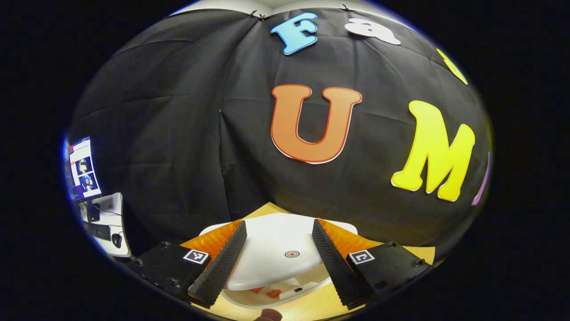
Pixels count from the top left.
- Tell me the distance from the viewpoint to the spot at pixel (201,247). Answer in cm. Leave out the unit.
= 7.7
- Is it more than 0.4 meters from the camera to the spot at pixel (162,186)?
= Yes
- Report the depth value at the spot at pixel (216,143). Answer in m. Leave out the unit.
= 0.619
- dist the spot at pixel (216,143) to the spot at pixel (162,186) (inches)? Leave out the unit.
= 14.8
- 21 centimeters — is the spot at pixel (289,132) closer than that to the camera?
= No
